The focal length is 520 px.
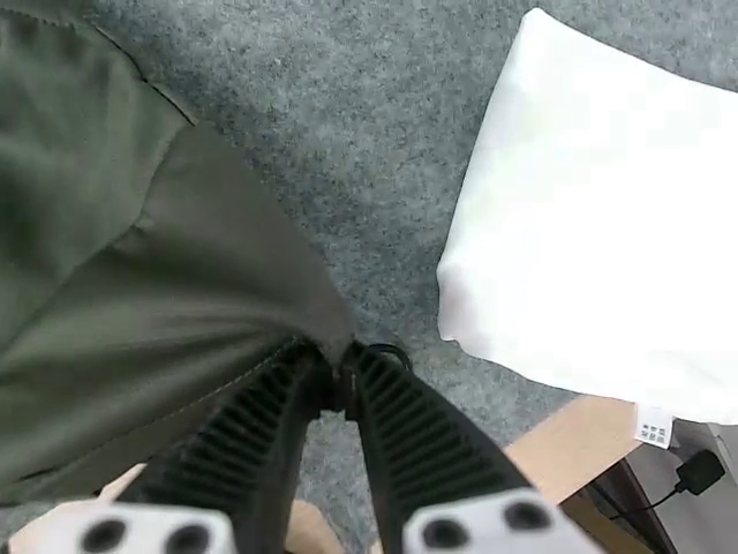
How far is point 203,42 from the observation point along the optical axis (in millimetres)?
212

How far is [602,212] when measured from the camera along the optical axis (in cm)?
23.2

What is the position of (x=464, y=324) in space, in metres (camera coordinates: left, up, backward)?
(-0.045, -0.025, -0.230)

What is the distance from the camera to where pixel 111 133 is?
0.19 meters

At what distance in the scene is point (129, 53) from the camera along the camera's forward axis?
8.22 inches

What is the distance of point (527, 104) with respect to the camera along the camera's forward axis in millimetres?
225

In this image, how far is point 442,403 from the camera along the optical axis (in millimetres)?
103

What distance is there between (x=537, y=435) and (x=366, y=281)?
0.11 metres

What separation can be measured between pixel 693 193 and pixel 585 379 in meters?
0.10

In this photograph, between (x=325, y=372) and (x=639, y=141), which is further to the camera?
(x=639, y=141)

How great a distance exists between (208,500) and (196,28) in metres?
0.19

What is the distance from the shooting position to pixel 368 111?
0.722 feet

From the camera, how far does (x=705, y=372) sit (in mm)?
243

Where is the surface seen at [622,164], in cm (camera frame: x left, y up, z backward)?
(-11.4, 4.6, -23.1)

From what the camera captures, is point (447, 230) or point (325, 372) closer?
point (325, 372)

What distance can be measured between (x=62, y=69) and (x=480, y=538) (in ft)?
0.66

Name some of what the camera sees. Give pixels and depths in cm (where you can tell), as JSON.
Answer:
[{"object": "folded white shirt", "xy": [600, 208], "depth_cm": 23.1}, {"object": "olive shirt", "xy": [140, 289]}]
